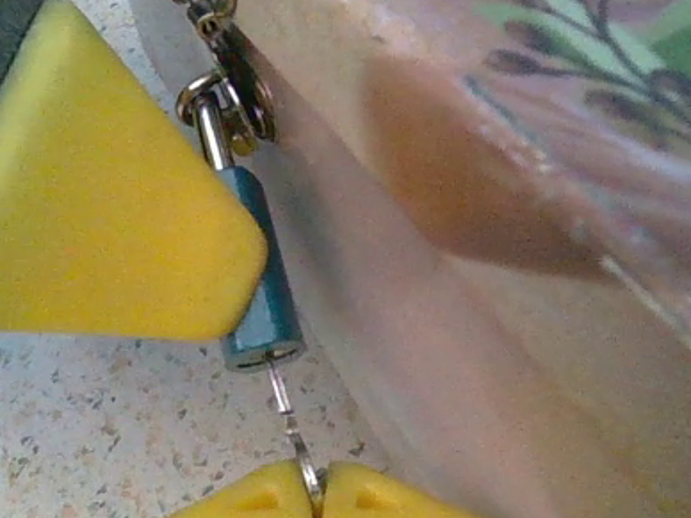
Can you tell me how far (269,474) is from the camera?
0.284ft

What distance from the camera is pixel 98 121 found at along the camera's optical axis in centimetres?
6.6

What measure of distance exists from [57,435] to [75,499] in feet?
0.06

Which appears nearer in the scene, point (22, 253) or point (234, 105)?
point (22, 253)

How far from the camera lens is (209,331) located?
0.273 ft

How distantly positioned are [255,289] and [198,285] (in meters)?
0.01

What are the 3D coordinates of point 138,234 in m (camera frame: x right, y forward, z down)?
(-0.022, 0.072, -0.003)

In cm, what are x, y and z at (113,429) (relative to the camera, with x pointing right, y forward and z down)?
(-5.7, 17.0, 4.2)

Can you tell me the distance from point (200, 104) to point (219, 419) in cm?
9.0

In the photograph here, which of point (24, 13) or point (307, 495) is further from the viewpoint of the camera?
point (307, 495)

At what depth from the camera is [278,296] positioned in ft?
0.29

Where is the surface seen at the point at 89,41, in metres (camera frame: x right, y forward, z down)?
(-0.024, 0.064, -0.020)

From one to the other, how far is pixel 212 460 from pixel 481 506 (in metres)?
0.08

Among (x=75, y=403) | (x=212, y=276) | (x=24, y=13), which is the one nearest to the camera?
(x=24, y=13)

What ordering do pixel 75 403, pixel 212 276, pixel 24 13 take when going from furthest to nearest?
pixel 75 403 > pixel 212 276 > pixel 24 13

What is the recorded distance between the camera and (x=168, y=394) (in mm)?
173

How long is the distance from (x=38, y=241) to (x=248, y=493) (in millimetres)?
39

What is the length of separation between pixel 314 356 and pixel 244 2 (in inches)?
4.07

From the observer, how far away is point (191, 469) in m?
0.16

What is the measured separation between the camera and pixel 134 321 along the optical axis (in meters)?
0.07

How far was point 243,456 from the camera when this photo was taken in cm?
15.9

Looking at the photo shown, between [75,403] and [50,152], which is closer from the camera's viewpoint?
[50,152]

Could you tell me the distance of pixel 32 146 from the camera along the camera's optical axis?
62mm
